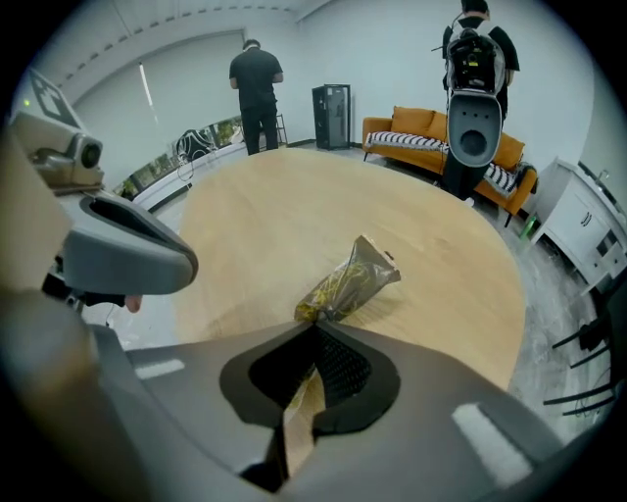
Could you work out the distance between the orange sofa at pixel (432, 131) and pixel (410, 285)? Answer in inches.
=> 75.4 inches
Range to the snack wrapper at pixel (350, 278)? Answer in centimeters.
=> 11.6 centimeters
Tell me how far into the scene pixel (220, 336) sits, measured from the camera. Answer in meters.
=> 0.114 meters
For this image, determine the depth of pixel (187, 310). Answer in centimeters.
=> 13.4 centimeters
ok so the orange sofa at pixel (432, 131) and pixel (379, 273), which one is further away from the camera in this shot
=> the orange sofa at pixel (432, 131)
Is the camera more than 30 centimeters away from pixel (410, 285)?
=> no
